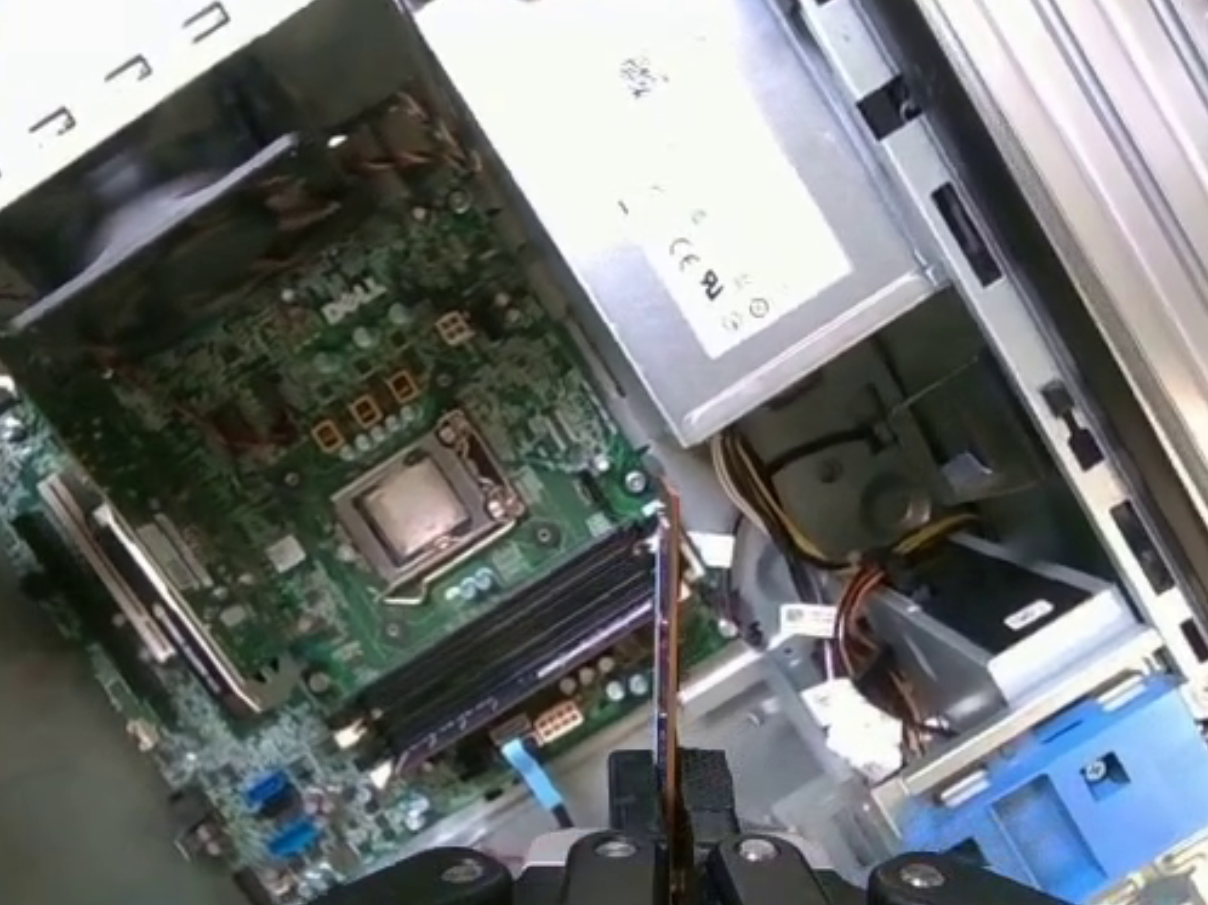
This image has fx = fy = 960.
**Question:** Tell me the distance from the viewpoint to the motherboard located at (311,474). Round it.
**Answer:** 39 cm.

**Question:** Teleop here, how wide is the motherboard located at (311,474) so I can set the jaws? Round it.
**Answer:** 24 cm.

